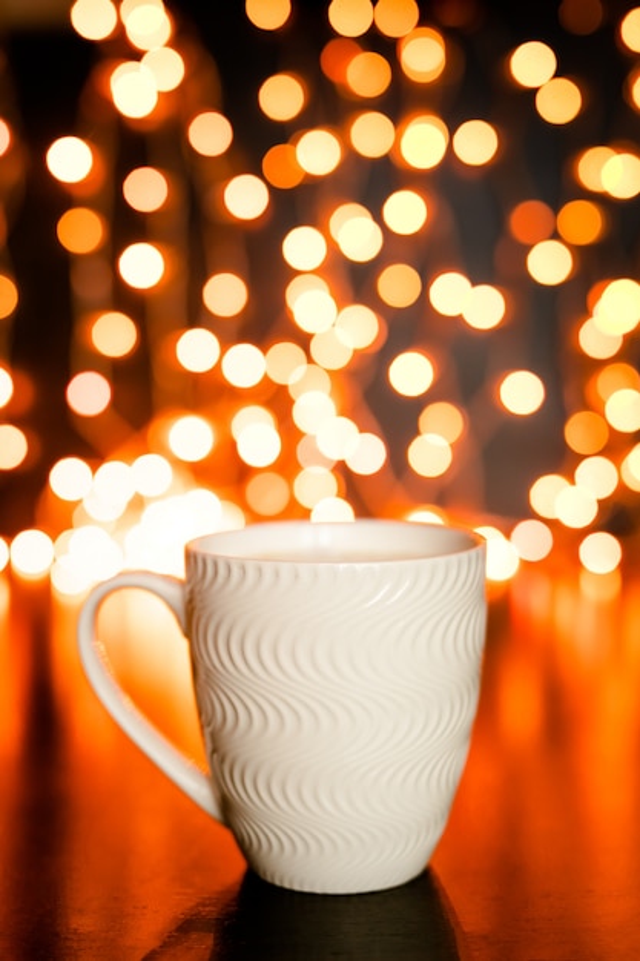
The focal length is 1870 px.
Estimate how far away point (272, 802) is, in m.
0.54
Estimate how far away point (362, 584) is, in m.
0.52
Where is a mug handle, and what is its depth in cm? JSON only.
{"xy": [123, 700], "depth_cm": 56.7}
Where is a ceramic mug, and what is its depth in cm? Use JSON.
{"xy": [321, 690], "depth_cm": 52.2}
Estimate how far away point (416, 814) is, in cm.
54.1
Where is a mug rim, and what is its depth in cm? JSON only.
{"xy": [323, 530], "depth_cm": 60.5}
